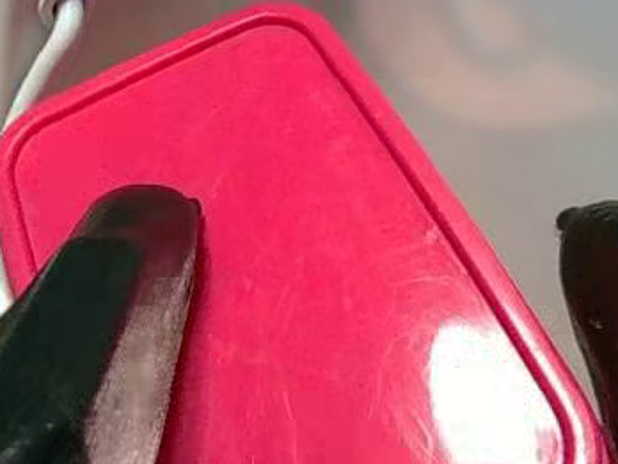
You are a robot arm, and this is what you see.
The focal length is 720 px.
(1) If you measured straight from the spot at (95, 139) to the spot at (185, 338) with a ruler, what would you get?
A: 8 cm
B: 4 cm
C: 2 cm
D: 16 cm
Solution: B
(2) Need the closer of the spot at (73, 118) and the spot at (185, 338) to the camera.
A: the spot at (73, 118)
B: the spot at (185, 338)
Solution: B
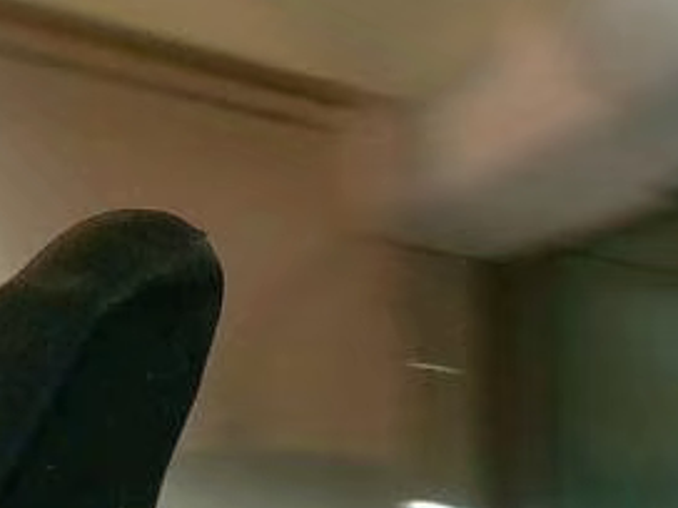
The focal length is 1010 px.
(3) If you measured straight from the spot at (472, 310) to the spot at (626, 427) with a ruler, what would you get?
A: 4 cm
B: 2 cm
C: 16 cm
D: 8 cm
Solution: C
